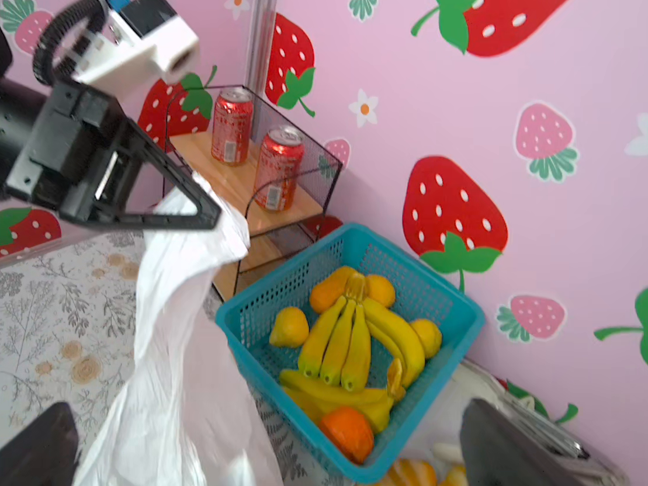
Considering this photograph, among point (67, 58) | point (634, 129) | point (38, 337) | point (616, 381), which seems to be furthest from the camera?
point (616, 381)

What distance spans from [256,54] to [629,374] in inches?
30.55

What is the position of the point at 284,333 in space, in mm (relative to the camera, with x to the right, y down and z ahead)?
(-64, 125, 607)

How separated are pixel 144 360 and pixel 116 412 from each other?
0.163 ft

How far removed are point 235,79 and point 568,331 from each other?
28.27 inches

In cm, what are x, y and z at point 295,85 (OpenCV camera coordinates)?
(-6.2, -30.8, 79.0)

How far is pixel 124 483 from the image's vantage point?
0.277 m

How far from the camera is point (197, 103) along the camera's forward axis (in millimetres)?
772

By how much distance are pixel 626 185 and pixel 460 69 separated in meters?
0.240

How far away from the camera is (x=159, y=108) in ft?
2.340

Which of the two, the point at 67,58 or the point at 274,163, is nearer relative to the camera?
the point at 67,58

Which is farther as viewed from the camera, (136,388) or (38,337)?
(38,337)

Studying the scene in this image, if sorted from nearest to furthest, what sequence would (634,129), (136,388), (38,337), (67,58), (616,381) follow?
(67,58), (136,388), (634,129), (38,337), (616,381)

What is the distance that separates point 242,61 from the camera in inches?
31.53

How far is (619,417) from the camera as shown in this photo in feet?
1.969

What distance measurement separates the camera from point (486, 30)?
53.9cm

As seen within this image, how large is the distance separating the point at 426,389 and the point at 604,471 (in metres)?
0.263

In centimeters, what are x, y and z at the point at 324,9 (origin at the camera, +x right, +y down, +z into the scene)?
(-0.1, -40.0, 68.6)

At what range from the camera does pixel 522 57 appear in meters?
0.524

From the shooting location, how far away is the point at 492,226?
2.056 ft

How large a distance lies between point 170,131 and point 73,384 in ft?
1.541

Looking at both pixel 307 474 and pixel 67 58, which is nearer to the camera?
pixel 67 58

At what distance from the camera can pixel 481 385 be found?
2.187 ft
